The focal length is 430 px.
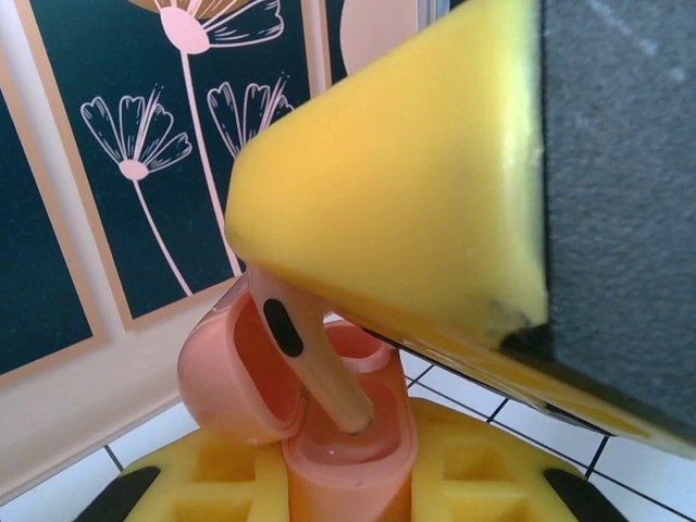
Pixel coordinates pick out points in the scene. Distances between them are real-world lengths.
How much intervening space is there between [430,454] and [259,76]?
55.6 centimetres

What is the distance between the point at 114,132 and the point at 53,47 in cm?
8.5

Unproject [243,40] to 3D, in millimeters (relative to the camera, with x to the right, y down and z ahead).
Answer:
(-123, -267, 512)

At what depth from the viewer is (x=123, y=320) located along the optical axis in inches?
19.23

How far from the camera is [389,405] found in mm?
77

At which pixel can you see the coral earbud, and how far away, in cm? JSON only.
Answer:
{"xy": [307, 350], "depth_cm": 5.9}

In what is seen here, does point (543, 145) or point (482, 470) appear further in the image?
point (482, 470)

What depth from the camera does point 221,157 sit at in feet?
1.74

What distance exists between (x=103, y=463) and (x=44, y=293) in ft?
0.62

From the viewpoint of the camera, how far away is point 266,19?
52.7 centimetres

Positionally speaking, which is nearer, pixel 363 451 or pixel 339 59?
pixel 363 451

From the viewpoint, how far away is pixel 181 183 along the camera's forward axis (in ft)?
1.64

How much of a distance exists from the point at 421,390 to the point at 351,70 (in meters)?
0.47

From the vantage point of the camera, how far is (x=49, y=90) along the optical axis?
1.283 ft

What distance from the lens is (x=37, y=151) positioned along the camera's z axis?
1.297ft

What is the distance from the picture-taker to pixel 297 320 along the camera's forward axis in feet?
0.18

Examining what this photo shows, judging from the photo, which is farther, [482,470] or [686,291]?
[482,470]

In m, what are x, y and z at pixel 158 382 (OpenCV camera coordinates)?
(-0.235, 0.149, 0.535)
